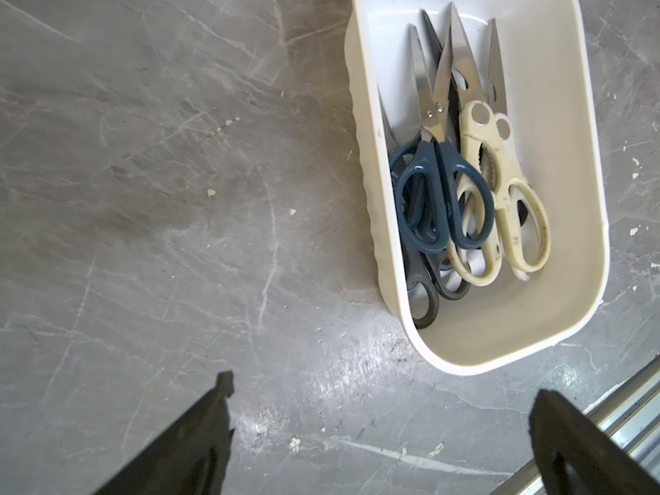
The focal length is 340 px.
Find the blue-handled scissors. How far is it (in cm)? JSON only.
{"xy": [437, 164], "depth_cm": 22.5}
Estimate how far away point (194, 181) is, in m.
0.200
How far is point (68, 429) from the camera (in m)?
0.178
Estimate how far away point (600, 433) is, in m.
0.075
